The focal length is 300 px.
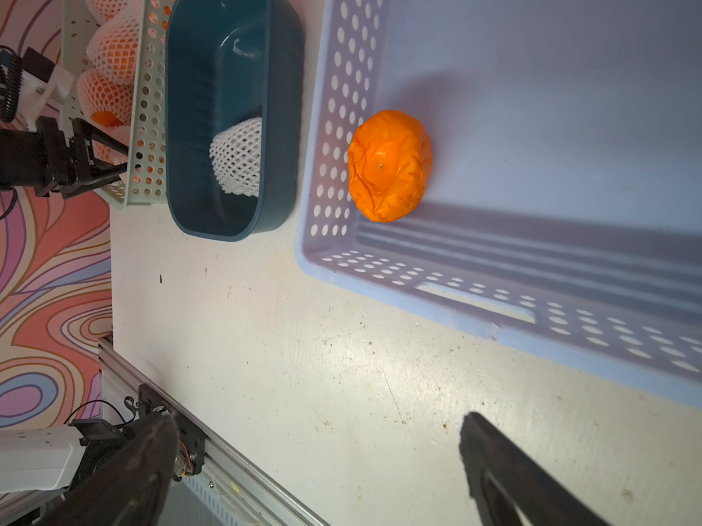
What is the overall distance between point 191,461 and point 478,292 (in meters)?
0.512

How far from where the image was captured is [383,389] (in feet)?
0.980

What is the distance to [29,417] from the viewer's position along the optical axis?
55.0 centimetres

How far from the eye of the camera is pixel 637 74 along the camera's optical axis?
0.196 meters

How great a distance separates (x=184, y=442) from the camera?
0.463 metres

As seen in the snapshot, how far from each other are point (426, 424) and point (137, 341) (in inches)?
21.97

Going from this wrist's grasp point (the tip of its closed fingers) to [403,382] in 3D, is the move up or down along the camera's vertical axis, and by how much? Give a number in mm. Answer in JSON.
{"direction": "down", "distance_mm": 55}

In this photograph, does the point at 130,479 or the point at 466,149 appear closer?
the point at 130,479

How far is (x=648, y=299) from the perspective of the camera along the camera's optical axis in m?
0.203

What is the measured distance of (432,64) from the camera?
0.248m

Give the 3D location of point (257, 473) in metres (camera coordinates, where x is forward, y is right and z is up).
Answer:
(0.401, -0.132, -0.275)

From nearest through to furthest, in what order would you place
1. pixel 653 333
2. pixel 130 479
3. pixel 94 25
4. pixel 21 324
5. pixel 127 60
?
1. pixel 130 479
2. pixel 653 333
3. pixel 127 60
4. pixel 94 25
5. pixel 21 324

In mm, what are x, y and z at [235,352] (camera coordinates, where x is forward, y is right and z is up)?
(402, -164, -118)

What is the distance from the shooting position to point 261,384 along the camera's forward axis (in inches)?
15.08

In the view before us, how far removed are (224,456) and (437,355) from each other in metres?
0.372

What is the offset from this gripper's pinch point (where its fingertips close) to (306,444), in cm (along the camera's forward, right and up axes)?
(25.7, -4.5, -15.4)

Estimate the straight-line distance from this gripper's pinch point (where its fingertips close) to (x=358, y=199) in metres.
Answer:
0.174

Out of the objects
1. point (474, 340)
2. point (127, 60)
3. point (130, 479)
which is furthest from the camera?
point (127, 60)

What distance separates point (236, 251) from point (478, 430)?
1.182 ft

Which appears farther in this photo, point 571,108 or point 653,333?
point 571,108

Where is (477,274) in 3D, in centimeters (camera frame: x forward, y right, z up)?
(24.6, 9.9, -0.9)

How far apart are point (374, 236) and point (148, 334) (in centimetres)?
48.9

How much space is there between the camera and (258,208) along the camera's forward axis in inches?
10.57

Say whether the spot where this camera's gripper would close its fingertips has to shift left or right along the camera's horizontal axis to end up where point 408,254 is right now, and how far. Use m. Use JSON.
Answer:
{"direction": "right", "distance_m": 0.059}

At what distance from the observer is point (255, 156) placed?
0.292 metres

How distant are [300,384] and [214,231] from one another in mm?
197

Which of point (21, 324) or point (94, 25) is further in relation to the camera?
point (21, 324)
